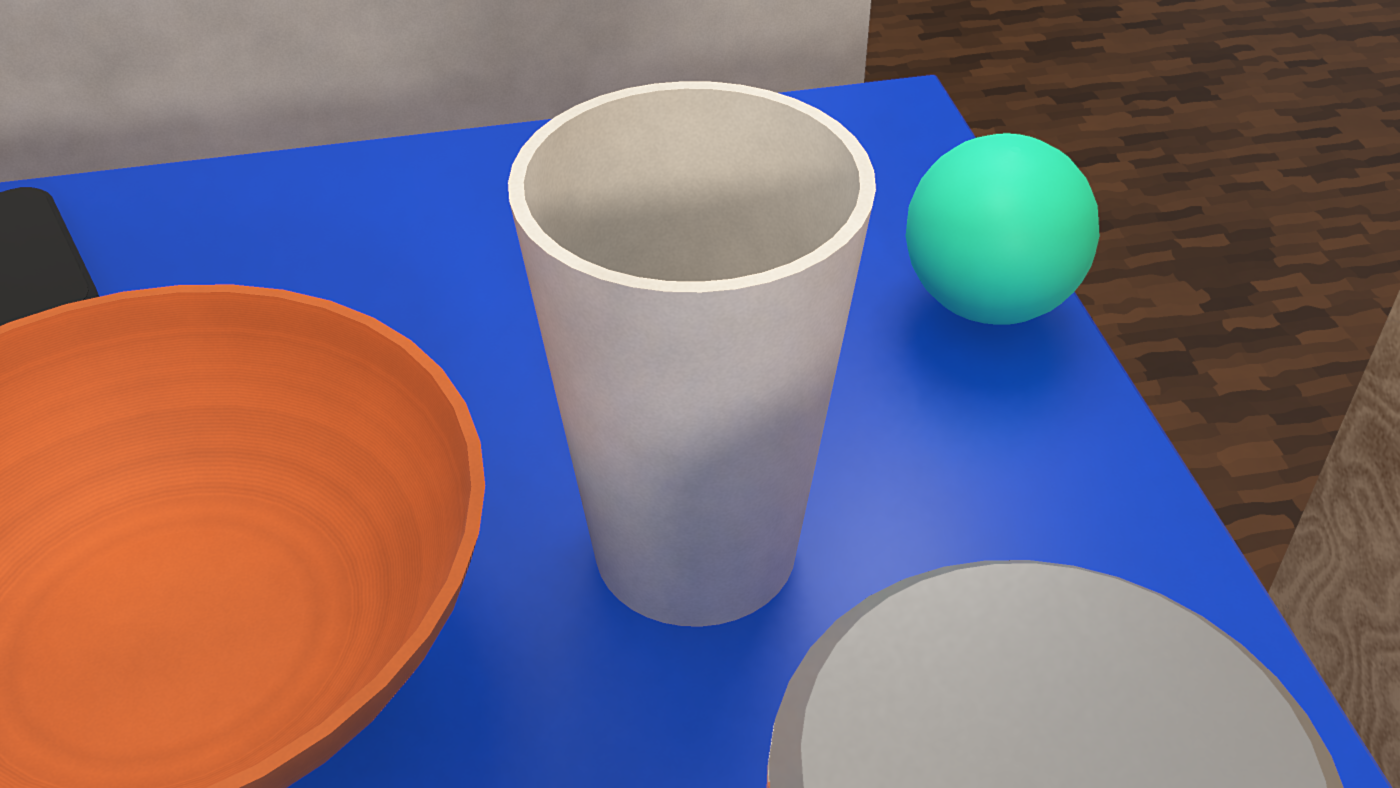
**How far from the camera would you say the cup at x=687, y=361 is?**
It's roughly 0.261 metres from the lens.

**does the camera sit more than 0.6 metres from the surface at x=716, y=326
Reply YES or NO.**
NO

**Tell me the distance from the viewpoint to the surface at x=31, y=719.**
Estimated at 0.308 metres.

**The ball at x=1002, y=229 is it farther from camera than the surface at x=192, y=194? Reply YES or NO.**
NO

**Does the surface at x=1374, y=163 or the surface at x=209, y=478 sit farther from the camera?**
I'd go with the surface at x=1374, y=163.

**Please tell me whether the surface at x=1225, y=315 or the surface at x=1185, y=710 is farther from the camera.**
the surface at x=1225, y=315

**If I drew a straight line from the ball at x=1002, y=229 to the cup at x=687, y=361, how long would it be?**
About 0.144 metres.

